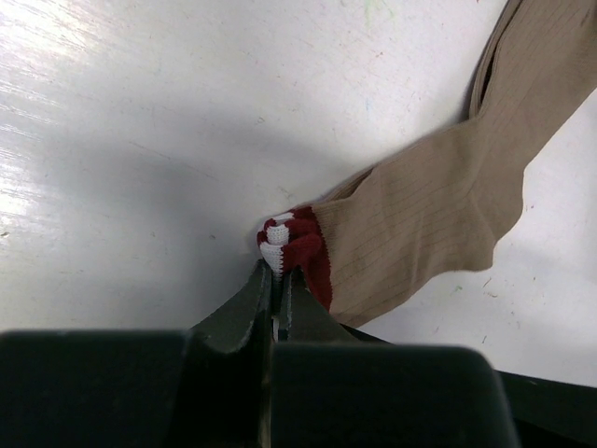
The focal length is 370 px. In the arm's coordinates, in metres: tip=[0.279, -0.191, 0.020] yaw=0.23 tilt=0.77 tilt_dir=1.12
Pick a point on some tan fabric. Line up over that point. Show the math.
Tan fabric: pixel (423, 215)
Where the gripper would land: (269, 259)
Gap right in the image ≈ 0.086 m
Gap up in the image ≈ 0.010 m
Image right, in the arm's axes = (cos(yaw), sin(yaw)) = (cos(0.23), sin(0.23)) = (0.974, 0.228)
Image up, in the arm's axes = (-sin(yaw), cos(yaw)) = (-0.228, 0.974)
Move = gap right * image right + gap up * image up = 0.086 * (0.974, 0.228) + 0.010 * (-0.228, 0.974) = (0.081, 0.029) m
Goal = tip + move = (0.279, -0.191) + (0.081, 0.029) = (0.360, -0.162) m
Length of the move = sqrt(0.081^2 + 0.029^2) = 0.086 m
Lined up already (within 0.02 m)? 0.086 >= 0.02, so no
